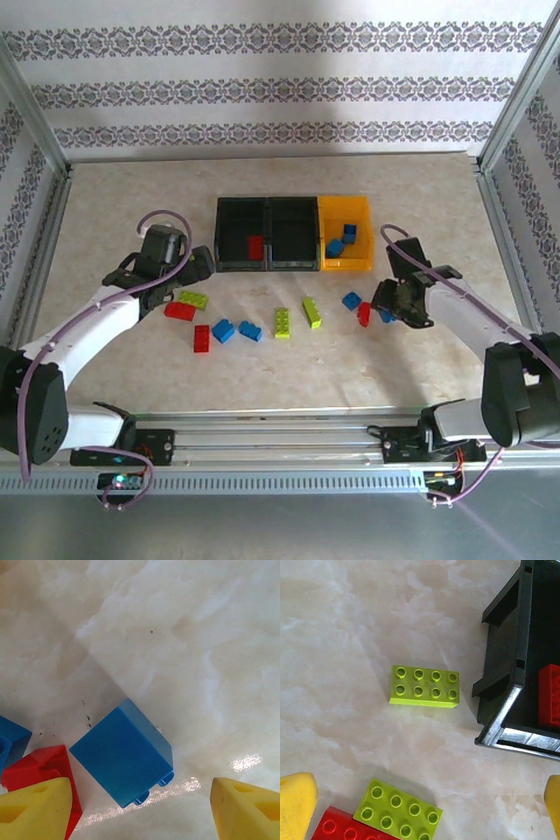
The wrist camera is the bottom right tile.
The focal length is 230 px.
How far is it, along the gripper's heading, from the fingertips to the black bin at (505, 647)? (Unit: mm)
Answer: 131 millimetres
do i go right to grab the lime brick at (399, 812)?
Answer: No
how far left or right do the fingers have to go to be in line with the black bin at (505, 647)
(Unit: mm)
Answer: 65 millimetres to the right
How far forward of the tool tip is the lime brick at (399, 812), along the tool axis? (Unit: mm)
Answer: 52 millimetres
